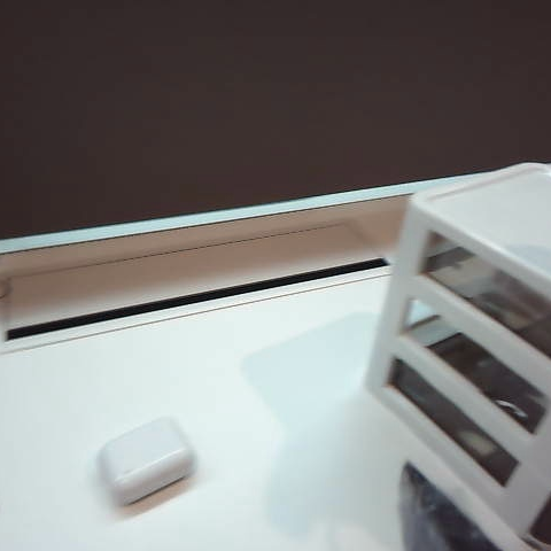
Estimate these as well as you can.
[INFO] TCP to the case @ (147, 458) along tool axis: 16 cm
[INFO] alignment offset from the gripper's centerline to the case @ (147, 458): Left 5 cm and down 17 cm
